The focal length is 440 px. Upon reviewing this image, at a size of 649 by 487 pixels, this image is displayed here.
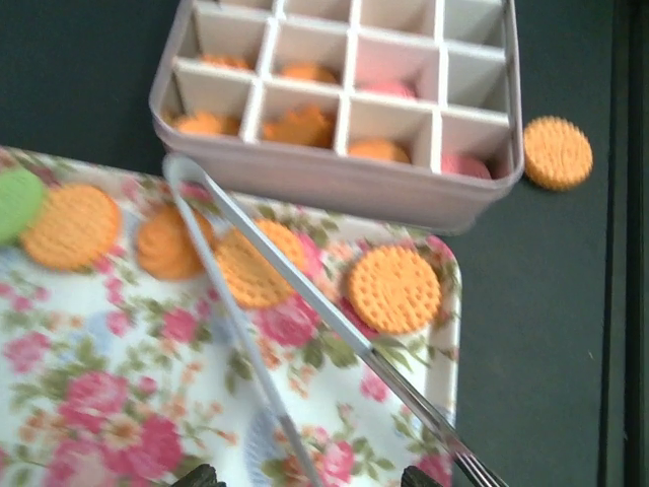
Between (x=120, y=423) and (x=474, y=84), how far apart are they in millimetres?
258

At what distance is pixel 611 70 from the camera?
1.086 feet

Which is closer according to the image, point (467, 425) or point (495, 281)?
point (467, 425)

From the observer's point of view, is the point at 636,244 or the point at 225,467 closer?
the point at 225,467

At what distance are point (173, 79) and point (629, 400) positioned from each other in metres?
0.292

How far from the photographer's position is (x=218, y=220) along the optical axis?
0.787ft

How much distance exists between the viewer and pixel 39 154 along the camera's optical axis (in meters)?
0.247

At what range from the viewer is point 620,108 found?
1.027 ft

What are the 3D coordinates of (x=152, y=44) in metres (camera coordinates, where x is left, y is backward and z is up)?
(0.114, -0.287, 0.132)

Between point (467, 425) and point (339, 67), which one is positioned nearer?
point (467, 425)

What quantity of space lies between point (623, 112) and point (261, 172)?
10.35 inches

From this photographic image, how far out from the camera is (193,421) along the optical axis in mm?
203

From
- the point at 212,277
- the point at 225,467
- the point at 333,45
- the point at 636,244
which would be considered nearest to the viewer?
the point at 225,467

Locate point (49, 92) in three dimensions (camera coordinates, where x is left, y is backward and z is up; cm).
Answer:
(16.9, -26.4, 9.3)

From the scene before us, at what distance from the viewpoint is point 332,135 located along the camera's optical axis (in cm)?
23.6

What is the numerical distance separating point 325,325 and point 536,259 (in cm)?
13.2

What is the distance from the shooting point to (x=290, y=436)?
0.672 feet

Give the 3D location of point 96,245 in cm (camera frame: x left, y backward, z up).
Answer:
(11.6, -21.9, -0.1)

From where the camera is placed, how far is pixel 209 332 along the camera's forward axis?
0.219 metres

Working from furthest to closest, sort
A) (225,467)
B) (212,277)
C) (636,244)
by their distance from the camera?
(636,244) → (212,277) → (225,467)

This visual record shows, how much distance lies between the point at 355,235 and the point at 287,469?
0.121 metres

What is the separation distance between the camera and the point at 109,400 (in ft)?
0.662

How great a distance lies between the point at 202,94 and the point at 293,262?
3.98 inches
